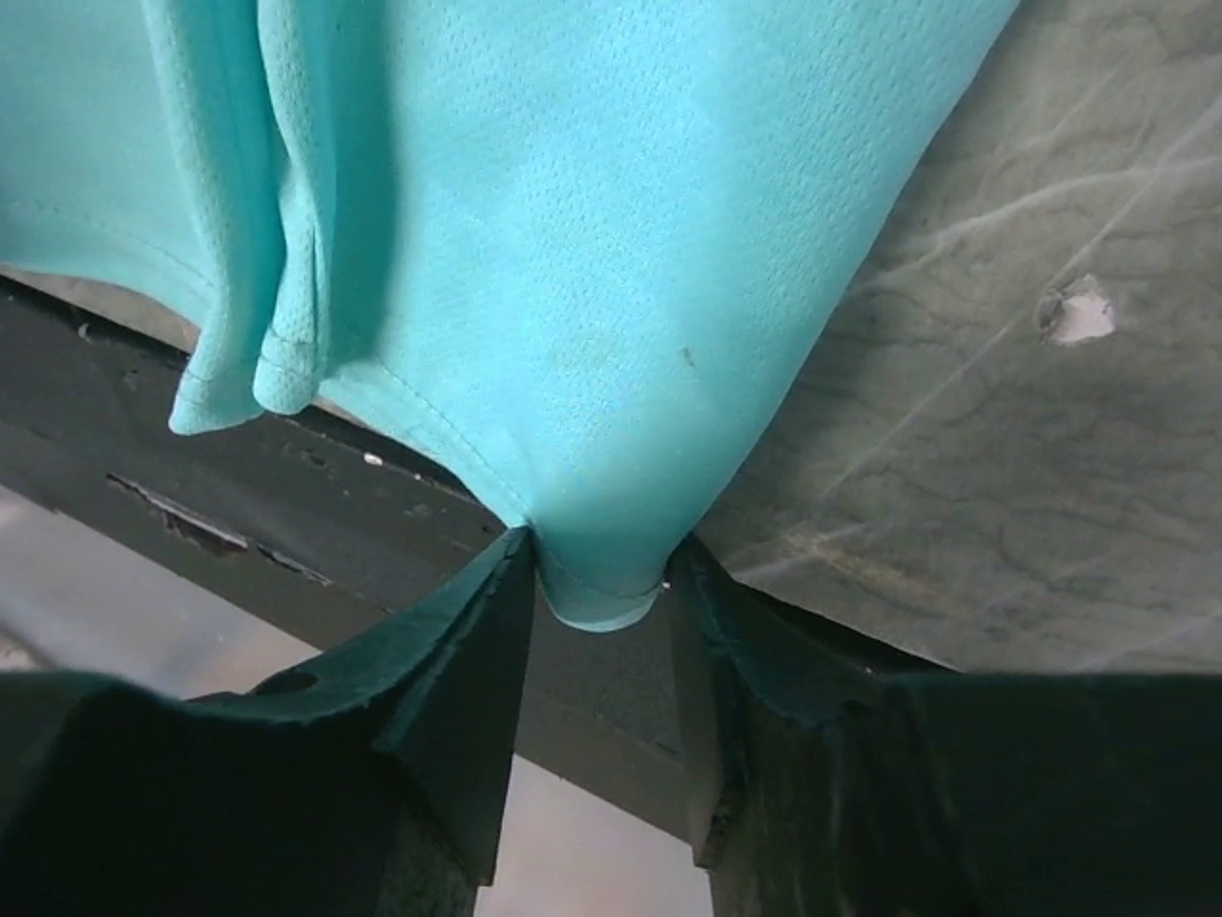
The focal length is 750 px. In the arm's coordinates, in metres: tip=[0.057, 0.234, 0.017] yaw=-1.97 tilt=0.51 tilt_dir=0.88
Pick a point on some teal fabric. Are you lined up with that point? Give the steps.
Teal fabric: at (554, 237)
Where the gripper would land: (598, 547)
Offset right in the image: about -0.007 m
Offset up in the image: about 0.063 m
Image right, in the arm's axes = (cos(yaw), sin(yaw)) = (cos(-1.97), sin(-1.97)) = (-0.389, -0.921)
Image up, in the arm's axes = (-sin(yaw), cos(yaw)) = (0.921, -0.389)
Move = offset right * image right + offset up * image up = -0.007 * (-0.389, -0.921) + 0.063 * (0.921, -0.389) = (0.061, -0.018) m
New position = tip + move = (0.057, 0.234) + (0.061, -0.018) = (0.118, 0.216) m
Length of the move = sqrt(0.061^2 + (-0.018)^2) = 0.064 m
Lined up (within 0.02 m)? 0.064 >= 0.02, so no
